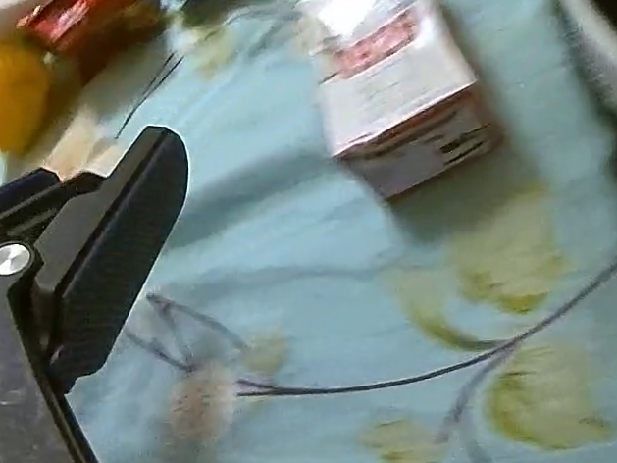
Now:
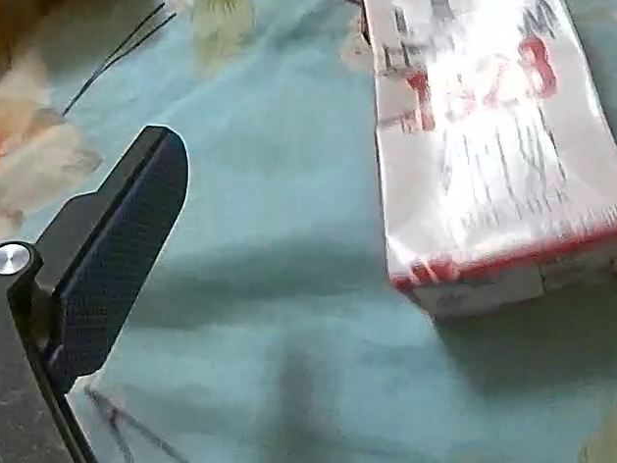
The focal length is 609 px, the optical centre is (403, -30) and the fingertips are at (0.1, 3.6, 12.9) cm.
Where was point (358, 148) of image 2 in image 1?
[308, 100]
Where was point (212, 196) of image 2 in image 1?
[220, 152]
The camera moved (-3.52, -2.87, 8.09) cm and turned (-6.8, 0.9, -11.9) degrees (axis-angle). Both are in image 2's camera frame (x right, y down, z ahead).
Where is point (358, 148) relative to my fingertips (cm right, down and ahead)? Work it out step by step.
In image 1: (308, 100)
Lens distortion: small
With the camera's turn undone = (308, 100) rotated by (6.8, -0.9, 11.9) degrees = (283, 4)
Parallax in y = 4 - 148 = -144 px
Pixels from centre = 4 - (-30) = 34 px
Depth = (focal length * move down - pixels from centre * move ahead) / parallax = (609 * (-2.87) - 34 * 8.09) / (-144) = (-1747.83 - 275.06) / (-144) = -2022.89 / (-144) = 14.0 cm
Right of the camera = (x - centre x) * depth / focal length = (358 - 403) * 14.0 / 609 = -1.0 cm
Down from the camera = (y - centre y) * depth / focal length = (148 - (-30)) * 14.0 / 609 = 4.1 cm
From the fingertips = (right, down, depth) - fingertips = (-1.0, 4.1, 14.0) - (0.1, 3.6, 12.9) = (-1.1, 0.5, 1.1) cm
Between the fingers? maybe
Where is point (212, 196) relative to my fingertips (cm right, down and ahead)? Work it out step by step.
In image 1: (220, 152)
Lens distortion: large, but it has little effect on this depth
With the camera's turn undone = (220, 152) rotated by (6.8, -0.9, 11.9) degrees = (188, 36)
Parallax in y = 36 - 196 = -160 px
Pixels from centre = 36 - (-30) = 66 px
Depth = (focal length * move down - pixels from centre * move ahead) / parallax = (609 * (-2.87) - 66 * 8.09) / (-160) = (-1747.83 - 533.94) / (-160) = -2281.77 / (-160) = 14.3 cm
Right of the camera: about -4.9 cm
Down from the camera: about 5.8 cm
From the fingertips = (right, down, depth) - fingertips = (-4.9, 5.8, 14.3) - (0.1, 3.6, 12.9) = (-5.0, 2.2, 1.4) cm
Between the fingers? no
